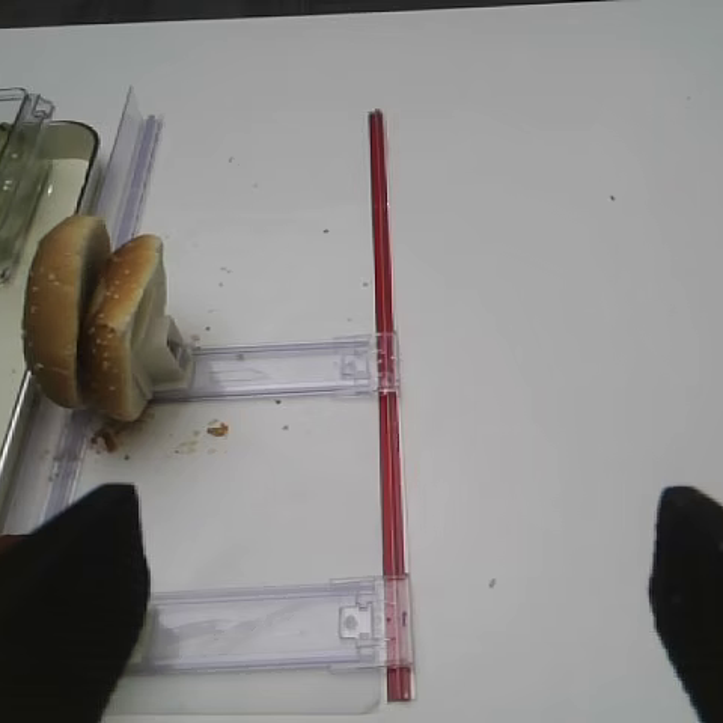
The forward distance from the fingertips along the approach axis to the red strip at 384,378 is 0.268m.
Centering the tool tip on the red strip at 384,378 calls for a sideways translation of 0.007m to the left.
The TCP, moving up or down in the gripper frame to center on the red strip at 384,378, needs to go 0.094m down.
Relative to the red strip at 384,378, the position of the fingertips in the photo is lower.
